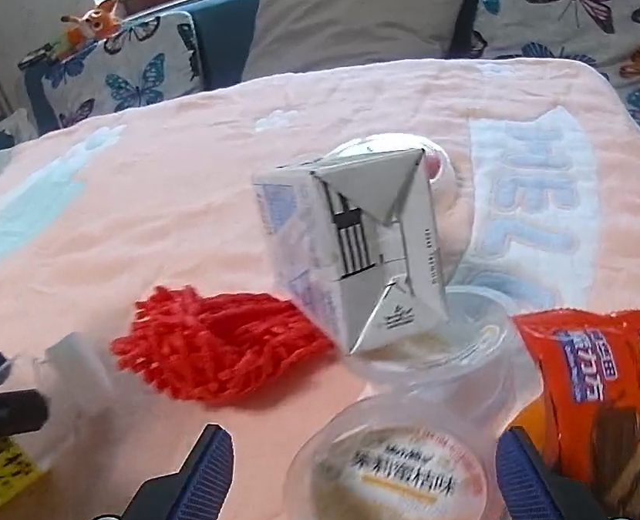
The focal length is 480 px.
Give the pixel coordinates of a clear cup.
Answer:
[461,347]

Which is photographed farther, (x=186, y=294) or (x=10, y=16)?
(x=10, y=16)

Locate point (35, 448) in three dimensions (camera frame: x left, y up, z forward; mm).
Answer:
(135, -83, 180)

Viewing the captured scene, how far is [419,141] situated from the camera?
33.5cm

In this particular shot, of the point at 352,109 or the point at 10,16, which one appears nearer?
the point at 352,109

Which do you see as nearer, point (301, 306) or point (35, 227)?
point (301, 306)

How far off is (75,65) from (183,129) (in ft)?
3.607

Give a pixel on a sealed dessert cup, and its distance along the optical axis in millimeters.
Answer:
(392,493), 133 millimeters

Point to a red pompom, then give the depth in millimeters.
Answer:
(214, 354), 179 millimeters

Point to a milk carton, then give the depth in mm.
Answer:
(361, 246), 152 mm

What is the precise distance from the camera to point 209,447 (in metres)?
0.102

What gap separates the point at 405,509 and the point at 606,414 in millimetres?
70

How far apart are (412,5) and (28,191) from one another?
888 millimetres

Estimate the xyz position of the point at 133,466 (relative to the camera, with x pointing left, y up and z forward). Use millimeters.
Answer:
(89, -92, 193)

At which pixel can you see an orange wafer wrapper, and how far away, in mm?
[631,416], 120 mm

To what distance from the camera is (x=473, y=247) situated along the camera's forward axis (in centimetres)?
25.4

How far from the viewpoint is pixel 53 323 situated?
287mm

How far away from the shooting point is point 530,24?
2.953 ft

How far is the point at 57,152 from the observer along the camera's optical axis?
0.564 m

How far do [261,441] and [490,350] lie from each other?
0.105 meters

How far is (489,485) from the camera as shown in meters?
0.121

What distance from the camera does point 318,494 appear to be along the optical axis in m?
0.139
